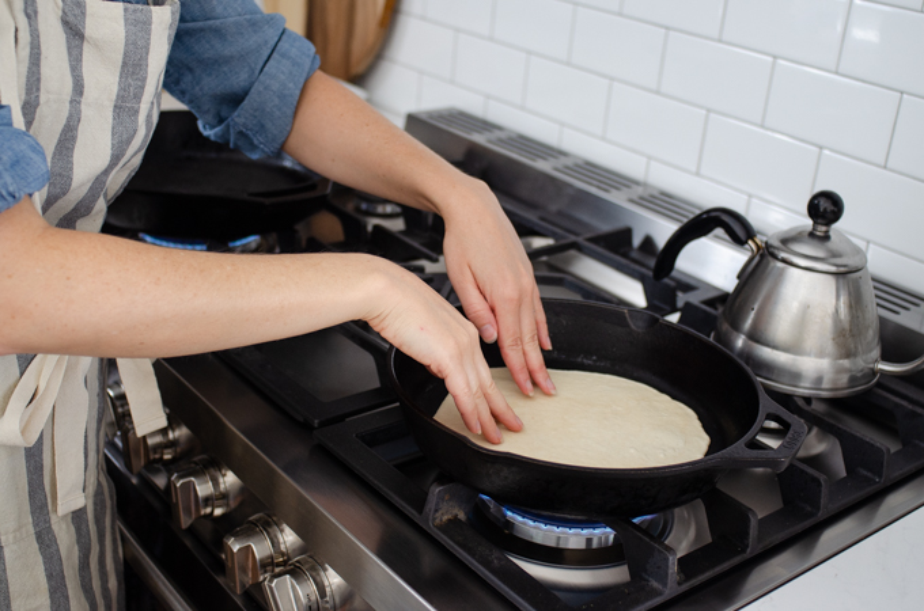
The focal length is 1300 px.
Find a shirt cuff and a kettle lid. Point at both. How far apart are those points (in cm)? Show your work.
Shirt cuff: pixel (269, 101), depth ~ 115.9 cm
Kettle lid: pixel (818, 241), depth ~ 108.7 cm
Gap across the image ~ 48.8 cm
Depth gap = 115.9 - 108.7 = 7.2 cm
Distance = sqrt(gap across the image**2 + depth gap**2) = sqrt(48.8**2 + 7.2**2) = 49.3 cm
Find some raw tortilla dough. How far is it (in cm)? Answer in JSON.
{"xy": [594, 422], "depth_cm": 105.5}
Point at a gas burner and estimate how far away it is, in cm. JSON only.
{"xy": [579, 545], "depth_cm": 96.1}
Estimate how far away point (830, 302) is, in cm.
107.1
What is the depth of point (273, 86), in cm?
115.7
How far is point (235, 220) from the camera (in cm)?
126.8
